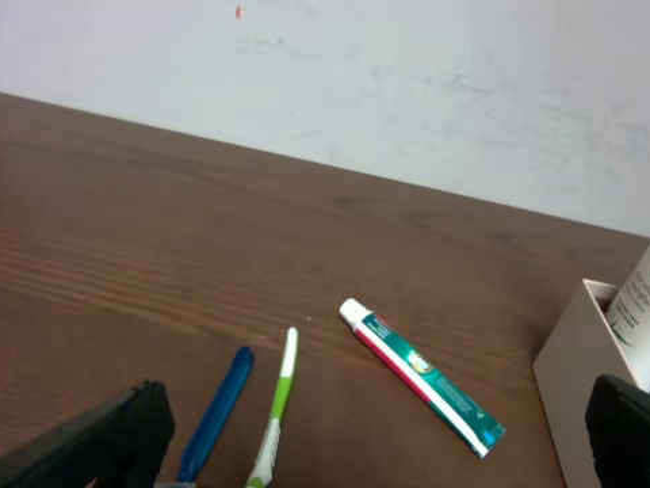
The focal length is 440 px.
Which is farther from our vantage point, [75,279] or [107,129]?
[107,129]

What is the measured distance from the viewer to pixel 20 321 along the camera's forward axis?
0.314 metres

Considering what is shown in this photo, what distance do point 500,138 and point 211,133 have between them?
1.274 feet

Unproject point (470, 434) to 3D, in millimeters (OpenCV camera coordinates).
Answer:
(93, 121, 271)

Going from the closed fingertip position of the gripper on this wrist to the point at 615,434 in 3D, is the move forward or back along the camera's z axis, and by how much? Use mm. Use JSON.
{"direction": "back", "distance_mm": 28}

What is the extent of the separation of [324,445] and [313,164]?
0.414 m

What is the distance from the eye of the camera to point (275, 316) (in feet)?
1.152

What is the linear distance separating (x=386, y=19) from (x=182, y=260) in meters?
0.354

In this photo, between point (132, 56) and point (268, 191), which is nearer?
point (268, 191)

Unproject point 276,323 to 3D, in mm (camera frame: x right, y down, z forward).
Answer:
(-36, 61, 345)

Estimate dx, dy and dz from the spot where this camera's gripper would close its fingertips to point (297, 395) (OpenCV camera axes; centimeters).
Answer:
(-2.6, 6.5, 19.7)

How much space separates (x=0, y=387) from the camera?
0.272 meters

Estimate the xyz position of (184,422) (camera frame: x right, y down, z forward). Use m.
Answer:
(-0.082, 0.105, 0.266)

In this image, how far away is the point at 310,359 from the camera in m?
0.319

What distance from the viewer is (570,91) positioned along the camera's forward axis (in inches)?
19.94

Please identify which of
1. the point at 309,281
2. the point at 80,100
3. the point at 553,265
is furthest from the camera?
the point at 80,100

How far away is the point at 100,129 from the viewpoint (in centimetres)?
59.4

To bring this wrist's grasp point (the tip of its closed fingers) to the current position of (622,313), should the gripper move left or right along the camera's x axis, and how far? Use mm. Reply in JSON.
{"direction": "right", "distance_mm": 180}

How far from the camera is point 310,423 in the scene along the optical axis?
0.276 meters

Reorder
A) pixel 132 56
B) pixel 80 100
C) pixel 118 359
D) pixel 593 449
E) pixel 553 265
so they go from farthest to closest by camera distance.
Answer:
pixel 80 100 > pixel 132 56 > pixel 553 265 > pixel 118 359 > pixel 593 449

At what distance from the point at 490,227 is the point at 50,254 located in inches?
18.08

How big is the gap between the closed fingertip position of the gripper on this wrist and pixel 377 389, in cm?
22.2

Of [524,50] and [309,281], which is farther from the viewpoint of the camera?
[524,50]

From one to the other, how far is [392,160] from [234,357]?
1.256 ft

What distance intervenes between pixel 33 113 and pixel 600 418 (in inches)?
27.88

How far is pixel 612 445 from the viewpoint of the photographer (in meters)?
0.068

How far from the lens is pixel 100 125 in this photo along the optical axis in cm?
60.6
